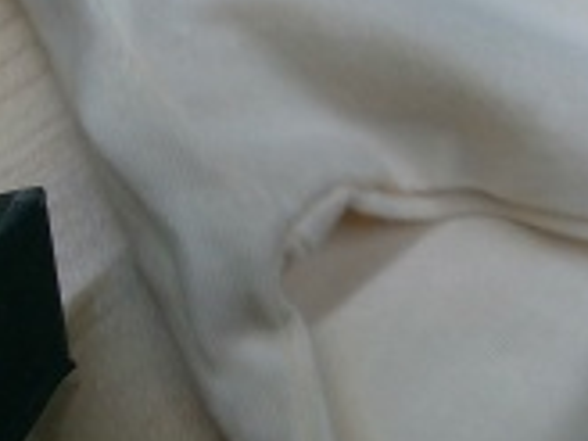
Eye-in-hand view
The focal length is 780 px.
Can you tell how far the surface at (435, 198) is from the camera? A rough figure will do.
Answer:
11 centimeters
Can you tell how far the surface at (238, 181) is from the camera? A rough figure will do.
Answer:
8 centimeters
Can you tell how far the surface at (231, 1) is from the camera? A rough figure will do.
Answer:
9 centimeters
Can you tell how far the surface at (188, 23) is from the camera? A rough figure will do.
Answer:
9 centimeters
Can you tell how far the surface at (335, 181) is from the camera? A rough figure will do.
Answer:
9 centimeters
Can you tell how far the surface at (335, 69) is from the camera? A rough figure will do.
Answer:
9 centimeters
